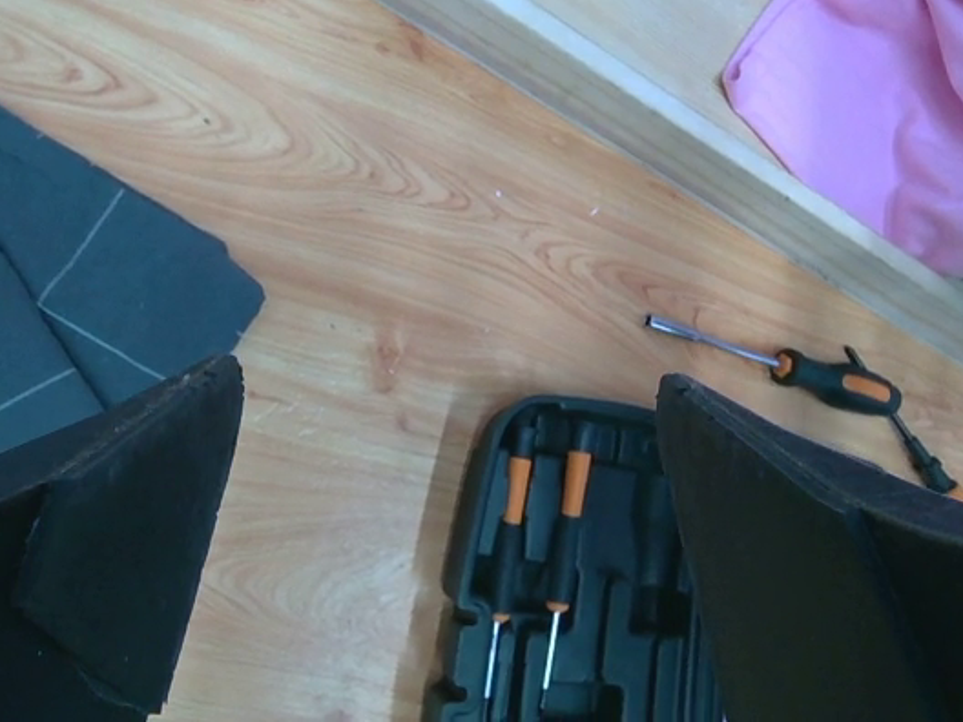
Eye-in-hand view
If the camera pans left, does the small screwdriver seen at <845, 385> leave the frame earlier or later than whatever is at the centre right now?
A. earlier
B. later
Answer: A
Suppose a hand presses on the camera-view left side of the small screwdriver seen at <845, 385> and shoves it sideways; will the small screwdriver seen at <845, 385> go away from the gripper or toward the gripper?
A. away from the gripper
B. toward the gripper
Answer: A
